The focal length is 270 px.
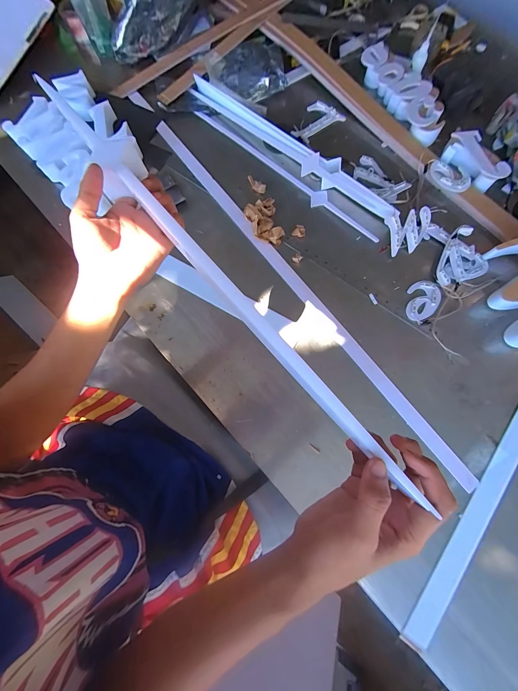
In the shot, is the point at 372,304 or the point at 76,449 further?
the point at 372,304

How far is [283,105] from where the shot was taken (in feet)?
2.307

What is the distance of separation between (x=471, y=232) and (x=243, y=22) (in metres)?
0.798

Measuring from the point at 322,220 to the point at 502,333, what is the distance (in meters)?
0.446

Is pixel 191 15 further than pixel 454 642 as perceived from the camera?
Yes

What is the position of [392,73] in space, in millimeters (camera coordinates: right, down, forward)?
(326, -664, 663)

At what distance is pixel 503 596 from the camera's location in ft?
1.571

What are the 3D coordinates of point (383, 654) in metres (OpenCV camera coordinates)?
(0.522, 1.293, 1.139)

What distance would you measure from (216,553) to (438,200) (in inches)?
33.73

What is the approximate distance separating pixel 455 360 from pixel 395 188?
396 millimetres

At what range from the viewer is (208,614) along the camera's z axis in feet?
0.809

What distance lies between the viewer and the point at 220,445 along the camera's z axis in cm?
50.4

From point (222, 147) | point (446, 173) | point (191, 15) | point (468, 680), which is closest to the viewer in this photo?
point (468, 680)

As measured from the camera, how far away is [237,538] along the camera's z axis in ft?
1.427

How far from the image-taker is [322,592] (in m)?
0.210

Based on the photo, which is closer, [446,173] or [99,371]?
[99,371]

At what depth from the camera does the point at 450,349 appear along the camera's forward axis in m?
0.543

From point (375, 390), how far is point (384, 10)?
3.567 feet

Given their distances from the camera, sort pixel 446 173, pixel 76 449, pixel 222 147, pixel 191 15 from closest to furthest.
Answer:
pixel 76 449 → pixel 446 173 → pixel 222 147 → pixel 191 15

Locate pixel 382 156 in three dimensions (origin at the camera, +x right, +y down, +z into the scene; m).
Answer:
(0.301, -0.462, 0.664)

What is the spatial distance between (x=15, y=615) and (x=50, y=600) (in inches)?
0.73

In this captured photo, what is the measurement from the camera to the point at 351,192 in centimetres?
61.7

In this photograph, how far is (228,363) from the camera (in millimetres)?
558
